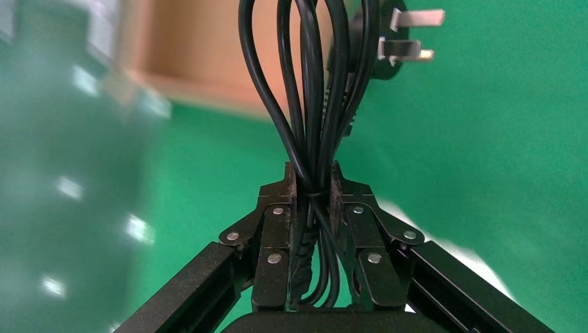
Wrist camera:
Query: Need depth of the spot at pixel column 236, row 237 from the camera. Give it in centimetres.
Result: 10.5 cm
